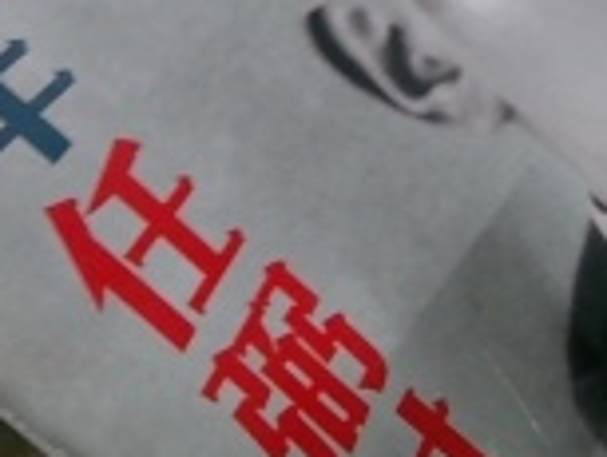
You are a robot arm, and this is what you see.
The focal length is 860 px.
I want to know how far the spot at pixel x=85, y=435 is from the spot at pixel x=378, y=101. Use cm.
~4.9 centimetres
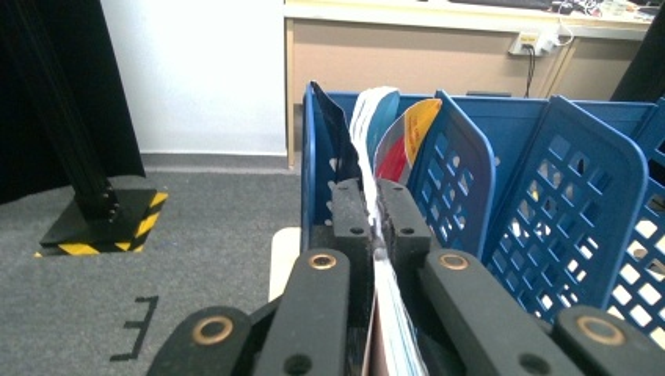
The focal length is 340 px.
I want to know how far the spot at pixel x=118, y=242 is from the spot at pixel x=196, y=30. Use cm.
~83.9 centimetres
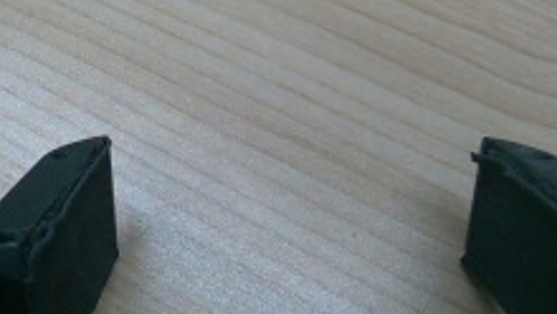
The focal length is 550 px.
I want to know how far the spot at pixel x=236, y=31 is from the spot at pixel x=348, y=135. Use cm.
~3.7 centimetres
